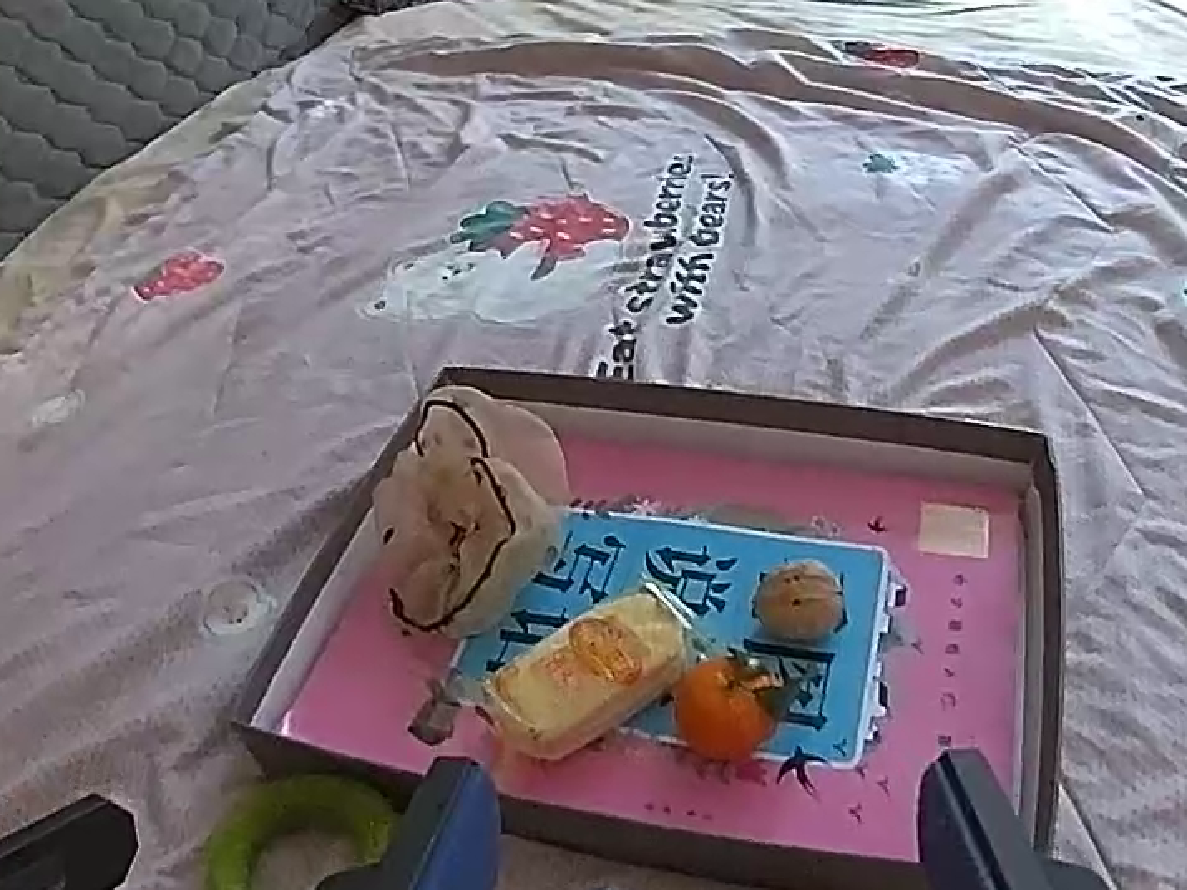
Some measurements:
Trimming the picture from its right side, which would disappear sooner: the soft pouch @ (462, 518) or the walnut @ (797, 601)? The walnut.
If this photo were mirrored left-to-right, would the soft pouch @ (462, 518) then appear to the left of the walnut @ (797, 601)? No.
